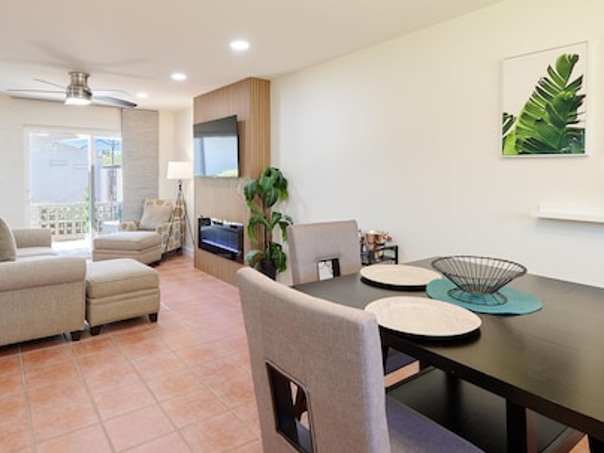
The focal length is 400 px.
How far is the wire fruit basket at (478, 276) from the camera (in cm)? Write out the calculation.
Edge pixels: (431, 264), (526, 272)
Physical size ≈ 36.6 cm
Size in pixels = √((526 - 431)² + (272 - 264)²) = 95 px
Distance = focal length · physical size / size in pixels = 400 · 36.6 / 95 = 154.1 cm
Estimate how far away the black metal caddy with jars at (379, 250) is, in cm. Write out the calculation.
Edge pixels: (360, 248), (398, 248)
Physical size ≈ 30.8 cm
Size in pixels = 398 - 360 = 38 px
Distance = focal length · physical size / size in pixels = 400 · 30.8 / 38 = 324.2 cm
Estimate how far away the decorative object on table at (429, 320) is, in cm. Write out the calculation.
Edge pixels: (364, 309), (482, 323)
Physical size ≈ 38.0 cm
Size in pixels = √((482 - 364)² + (323 - 309)²) = 119 px
Distance = focal length · physical size / size in pixels = 400 · 38.0 / 119 = 127.7 cm
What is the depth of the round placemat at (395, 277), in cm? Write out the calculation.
Edge pixels: (359, 271), (440, 277)
Physical size ≈ 36.6 cm
Size in pixels = √((440 - 359)² + (277 - 271)²) = 81 px
Distance = focal length · physical size / size in pixels = 400 · 36.6 / 81 = 180.7 cm
